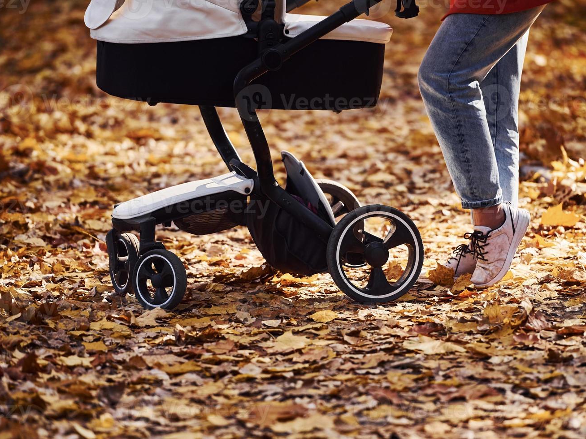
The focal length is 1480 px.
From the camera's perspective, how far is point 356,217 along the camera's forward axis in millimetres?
5260

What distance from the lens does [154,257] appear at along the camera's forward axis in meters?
5.31

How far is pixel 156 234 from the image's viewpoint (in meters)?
7.60

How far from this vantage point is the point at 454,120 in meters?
5.14

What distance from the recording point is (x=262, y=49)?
4.92 metres

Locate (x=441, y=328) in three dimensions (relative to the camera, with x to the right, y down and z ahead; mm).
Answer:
(487, 359, 4855)

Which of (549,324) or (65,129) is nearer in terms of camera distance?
(549,324)

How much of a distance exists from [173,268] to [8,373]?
1104 millimetres

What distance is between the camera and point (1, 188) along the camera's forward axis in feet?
28.5

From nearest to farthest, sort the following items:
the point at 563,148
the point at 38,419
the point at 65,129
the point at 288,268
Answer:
1. the point at 38,419
2. the point at 288,268
3. the point at 563,148
4. the point at 65,129

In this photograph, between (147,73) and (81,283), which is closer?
(147,73)

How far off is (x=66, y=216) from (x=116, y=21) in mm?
3072

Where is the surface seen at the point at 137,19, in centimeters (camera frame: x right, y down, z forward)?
(-51, -66, 485)

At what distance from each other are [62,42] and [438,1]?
210 inches

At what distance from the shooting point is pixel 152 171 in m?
9.92

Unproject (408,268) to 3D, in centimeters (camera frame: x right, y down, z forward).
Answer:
(42, 18, 544)

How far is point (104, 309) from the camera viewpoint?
5.34 m

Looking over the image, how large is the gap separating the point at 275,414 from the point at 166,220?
1732 mm

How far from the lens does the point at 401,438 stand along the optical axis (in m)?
3.56

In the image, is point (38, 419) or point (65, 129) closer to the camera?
point (38, 419)

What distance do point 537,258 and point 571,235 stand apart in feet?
1.91

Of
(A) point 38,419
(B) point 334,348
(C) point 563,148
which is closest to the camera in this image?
(A) point 38,419

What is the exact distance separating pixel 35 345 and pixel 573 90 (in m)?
8.82
